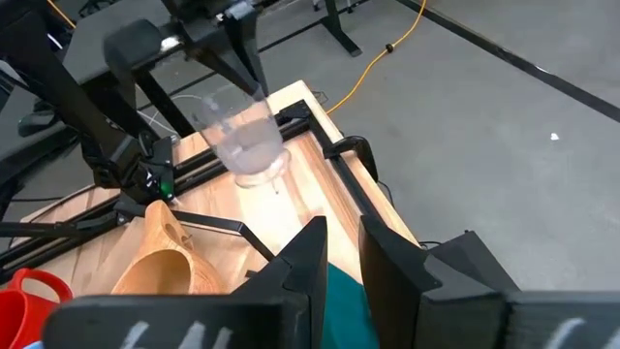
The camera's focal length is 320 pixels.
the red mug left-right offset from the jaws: left by 10.3 inches
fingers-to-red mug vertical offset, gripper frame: down by 5.8 inches
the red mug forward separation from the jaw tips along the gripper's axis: 4.6 inches
